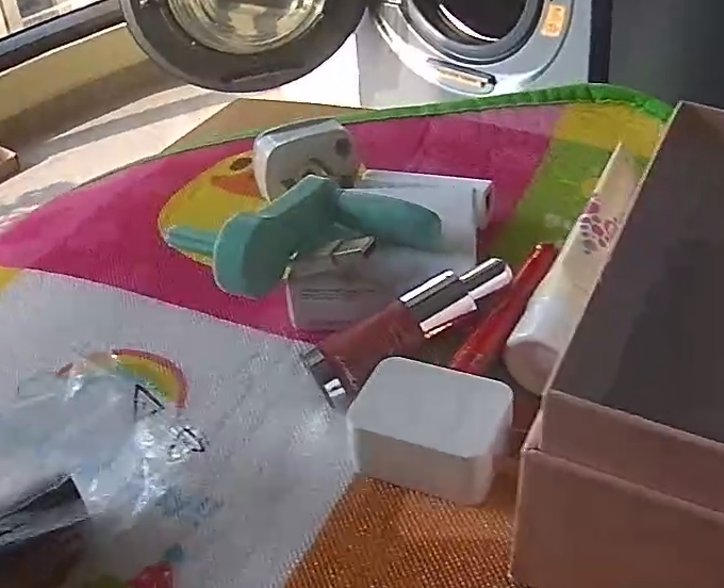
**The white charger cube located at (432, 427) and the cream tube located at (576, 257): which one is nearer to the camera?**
The white charger cube

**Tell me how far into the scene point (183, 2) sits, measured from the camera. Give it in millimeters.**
1542 millimeters

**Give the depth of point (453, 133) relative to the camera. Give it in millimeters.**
426 millimeters

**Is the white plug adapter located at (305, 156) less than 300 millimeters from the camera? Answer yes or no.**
No

